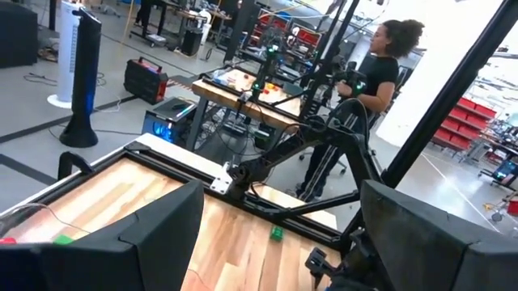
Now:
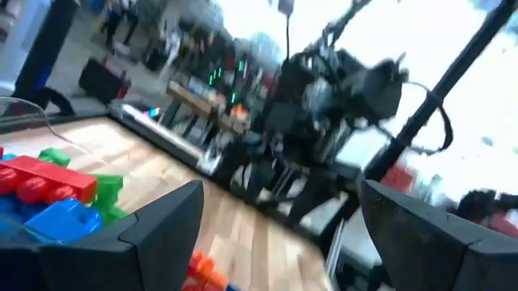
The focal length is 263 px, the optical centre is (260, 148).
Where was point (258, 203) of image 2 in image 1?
[273, 214]
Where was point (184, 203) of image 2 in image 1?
on the gripper
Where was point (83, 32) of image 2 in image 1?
[121, 30]
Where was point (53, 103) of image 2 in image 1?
[74, 165]
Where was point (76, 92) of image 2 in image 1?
[124, 96]
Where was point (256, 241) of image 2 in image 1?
[268, 260]
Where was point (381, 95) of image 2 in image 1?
moved
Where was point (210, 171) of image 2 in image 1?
[225, 189]
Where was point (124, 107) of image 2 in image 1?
[140, 140]
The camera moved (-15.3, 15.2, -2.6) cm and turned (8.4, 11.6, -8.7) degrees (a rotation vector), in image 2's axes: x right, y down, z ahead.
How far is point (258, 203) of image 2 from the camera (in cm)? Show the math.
Same point in image 1: (273, 214)
Lens distortion: small
Without the rotation = (273, 214) rotated by (-8.4, -11.6, 8.7) degrees = (205, 255)
Shift in x = 205 - 258 = -53 px
Pixels from centre = 205 - 260 = -55 px
Depth = (focal length * move right - pixels from centre * move ahead) / shift = (263 * (-15.3) - (-55) * (-2.6)) / (-53) = (-4023.9 - 143) / (-53) = -4166.9 / (-53) = 78.6 cm
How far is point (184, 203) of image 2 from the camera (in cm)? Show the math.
Same point in image 1: it moves with the camera, so can't triangulate
Depth ~ 8.3 cm
